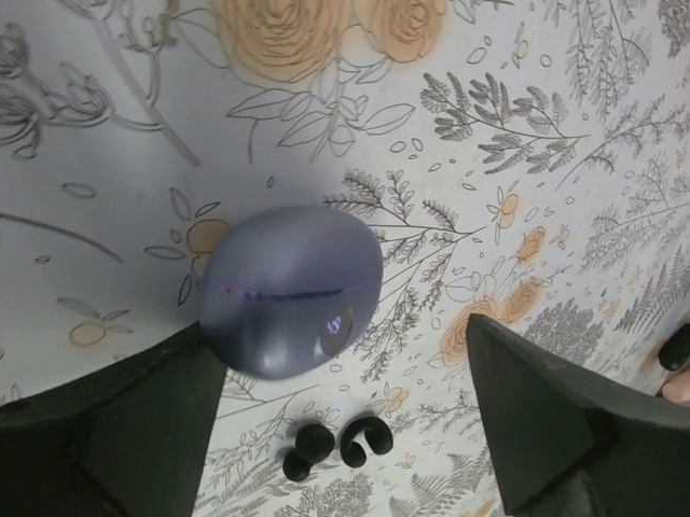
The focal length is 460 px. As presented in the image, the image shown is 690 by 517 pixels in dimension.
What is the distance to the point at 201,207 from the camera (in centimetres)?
13.0

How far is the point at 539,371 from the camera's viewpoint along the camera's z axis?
9.2 centimetres

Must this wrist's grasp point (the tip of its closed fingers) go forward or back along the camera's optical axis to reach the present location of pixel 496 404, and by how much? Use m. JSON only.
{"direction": "back", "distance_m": 0.033}

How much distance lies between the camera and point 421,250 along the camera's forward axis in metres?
0.191

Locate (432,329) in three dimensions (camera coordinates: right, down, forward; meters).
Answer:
(0.043, 0.034, 0.223)

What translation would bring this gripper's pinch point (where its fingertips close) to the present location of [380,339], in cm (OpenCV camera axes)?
(1.5, 1.6, 5.5)

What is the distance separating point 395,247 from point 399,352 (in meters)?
0.060

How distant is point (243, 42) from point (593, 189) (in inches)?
8.17

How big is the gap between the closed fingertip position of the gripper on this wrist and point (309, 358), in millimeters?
27

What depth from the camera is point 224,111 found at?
12.1 cm

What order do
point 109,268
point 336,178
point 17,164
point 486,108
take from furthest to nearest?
point 486,108
point 336,178
point 109,268
point 17,164

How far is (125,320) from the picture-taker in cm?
13.3

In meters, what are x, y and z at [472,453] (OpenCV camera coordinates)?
(0.092, 0.140, 0.328)

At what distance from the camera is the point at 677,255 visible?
380mm

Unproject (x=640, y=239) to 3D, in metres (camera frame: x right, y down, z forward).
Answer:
(0.207, -0.013, 0.318)

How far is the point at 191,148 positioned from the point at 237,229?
0.087ft

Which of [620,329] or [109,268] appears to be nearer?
[109,268]

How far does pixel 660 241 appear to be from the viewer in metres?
0.341

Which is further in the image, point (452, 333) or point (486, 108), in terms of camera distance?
point (452, 333)

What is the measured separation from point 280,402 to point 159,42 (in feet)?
0.444

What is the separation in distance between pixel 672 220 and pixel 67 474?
39.2 centimetres

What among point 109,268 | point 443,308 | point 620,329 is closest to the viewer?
point 109,268

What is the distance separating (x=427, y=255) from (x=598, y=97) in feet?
0.363

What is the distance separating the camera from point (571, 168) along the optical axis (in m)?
0.226

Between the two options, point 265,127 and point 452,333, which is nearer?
point 265,127

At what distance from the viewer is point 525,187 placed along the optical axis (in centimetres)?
21.2

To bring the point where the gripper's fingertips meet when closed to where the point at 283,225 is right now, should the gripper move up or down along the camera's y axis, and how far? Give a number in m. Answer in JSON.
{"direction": "up", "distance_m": 0.028}
